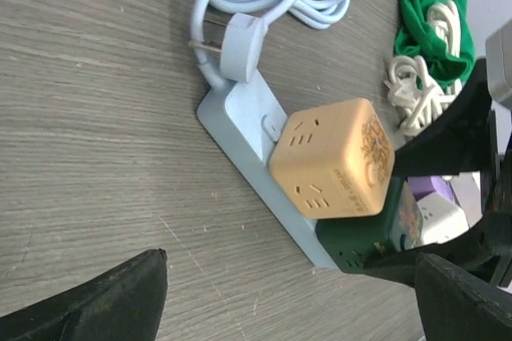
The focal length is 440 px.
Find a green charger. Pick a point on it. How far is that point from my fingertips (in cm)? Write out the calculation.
Where the fingertips would meet: at (289, 260), depth ≈ 14.9 cm
Green charger: at (357, 240), depth ≈ 29.5 cm
Ahead = object depth − fingertip depth = 29.5 − 14.9 = 14.6 cm
Right of the fingertips ≈ 4.4 cm
Down from the fingertips ≈ 0.4 cm
Distance = √(ahead² + right² + down²) = √(14.6² + 4.4² + 0.4²) = 15.3 cm
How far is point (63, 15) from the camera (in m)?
0.198
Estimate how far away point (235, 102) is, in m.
0.252
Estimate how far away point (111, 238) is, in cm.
21.4
